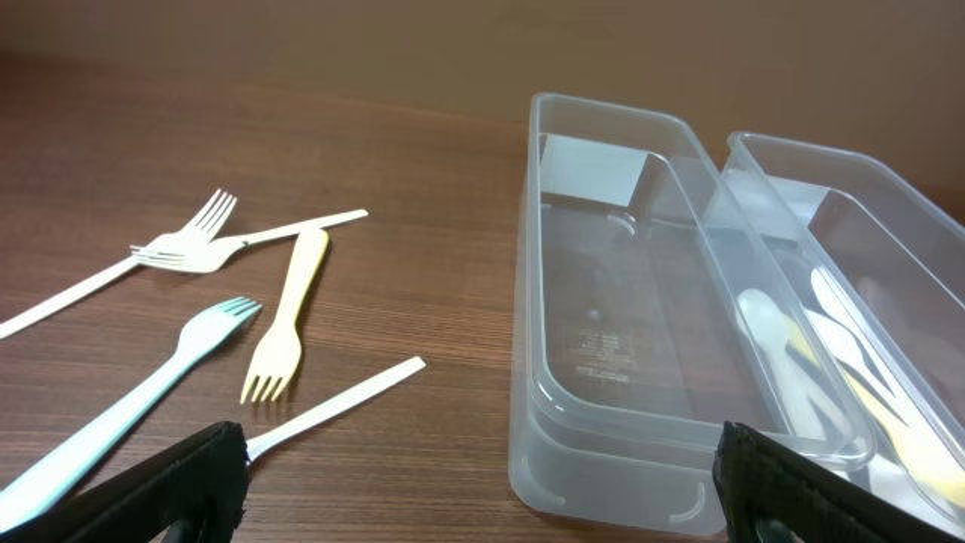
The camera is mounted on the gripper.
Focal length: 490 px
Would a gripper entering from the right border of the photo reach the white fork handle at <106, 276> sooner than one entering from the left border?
no
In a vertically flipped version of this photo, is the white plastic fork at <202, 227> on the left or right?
left
